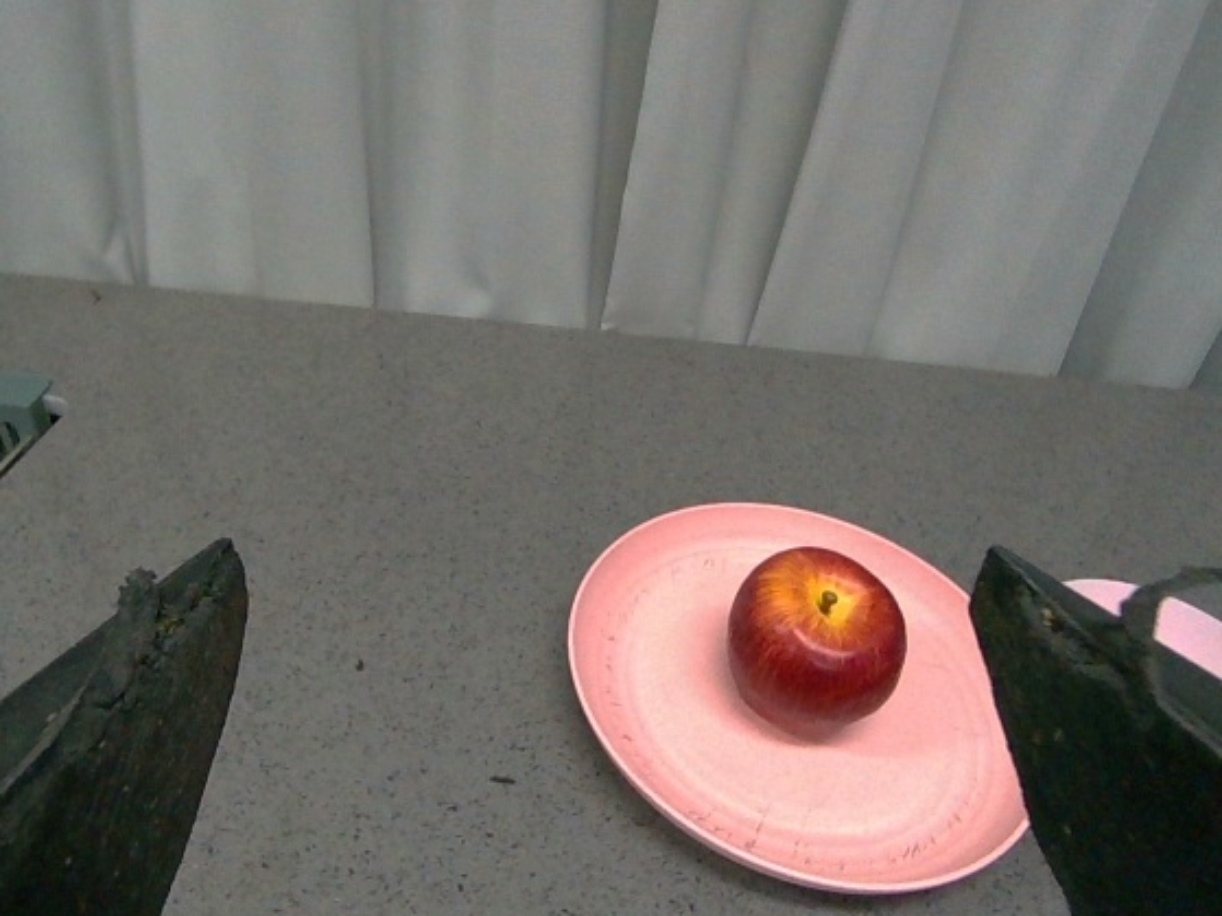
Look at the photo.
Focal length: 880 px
Q: Tell me whether the apple located at (816, 628) needs to go down or up in the image to reach the plate located at (908, 803).
[A] up
[B] down
A: B
Q: In this gripper camera view, is the apple located at (816, 628) too wide to fit between fingers that open to 44 mm?
[A] No
[B] Yes
A: B
Q: Give the horizontal direction the apple located at (816, 628) has to move in to be centred in the image.
[A] right
[B] left
A: B
